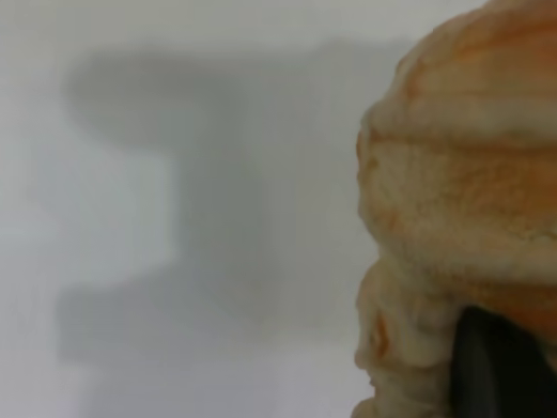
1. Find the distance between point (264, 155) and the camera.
8.9 inches.
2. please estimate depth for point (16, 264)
8.6 inches.
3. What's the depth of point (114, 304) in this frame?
8.8 inches.
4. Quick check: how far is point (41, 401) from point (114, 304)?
1.6 inches.
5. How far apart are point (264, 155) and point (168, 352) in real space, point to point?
3.0 inches.
